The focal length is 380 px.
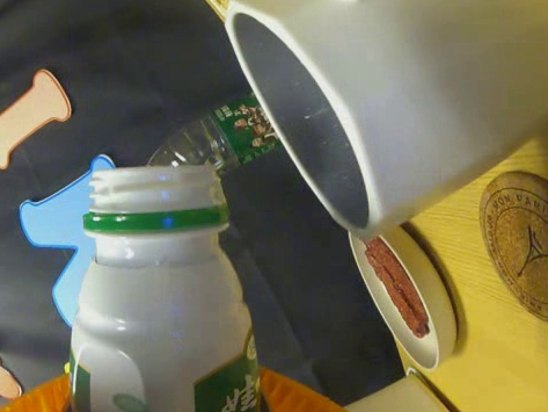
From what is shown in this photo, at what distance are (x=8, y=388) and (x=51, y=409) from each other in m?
1.080

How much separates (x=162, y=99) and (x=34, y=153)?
0.337 metres

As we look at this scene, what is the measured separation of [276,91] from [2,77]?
3.081 feet

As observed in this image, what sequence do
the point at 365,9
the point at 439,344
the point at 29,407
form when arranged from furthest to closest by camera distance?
1. the point at 439,344
2. the point at 29,407
3. the point at 365,9

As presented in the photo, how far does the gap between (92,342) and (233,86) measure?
2.451 feet

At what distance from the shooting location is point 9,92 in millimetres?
715

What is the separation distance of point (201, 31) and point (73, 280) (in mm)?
704

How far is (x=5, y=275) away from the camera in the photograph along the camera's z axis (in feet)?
2.463

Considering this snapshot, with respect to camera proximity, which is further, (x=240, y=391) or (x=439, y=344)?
(x=439, y=344)

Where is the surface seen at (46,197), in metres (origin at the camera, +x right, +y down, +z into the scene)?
(-0.508, -0.024, 0.748)

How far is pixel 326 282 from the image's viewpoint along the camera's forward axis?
2.455 ft

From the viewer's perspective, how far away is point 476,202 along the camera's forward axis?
0.181 meters

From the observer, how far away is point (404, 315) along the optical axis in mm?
349

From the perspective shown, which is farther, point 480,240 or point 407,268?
point 407,268

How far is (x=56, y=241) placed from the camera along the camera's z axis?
753 millimetres

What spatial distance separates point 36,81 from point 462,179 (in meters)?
0.933

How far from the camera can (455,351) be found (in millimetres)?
315

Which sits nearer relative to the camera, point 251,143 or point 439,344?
point 439,344

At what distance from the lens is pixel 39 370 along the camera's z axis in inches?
29.94

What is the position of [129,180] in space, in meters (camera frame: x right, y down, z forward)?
(-0.034, -0.007, 0.085)

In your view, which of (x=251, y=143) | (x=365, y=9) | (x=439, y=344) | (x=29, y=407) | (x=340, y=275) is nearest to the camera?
(x=365, y=9)

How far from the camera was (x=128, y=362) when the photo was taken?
79mm

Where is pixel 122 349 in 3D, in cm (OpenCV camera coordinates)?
(-3.4, 4.0, 7.9)
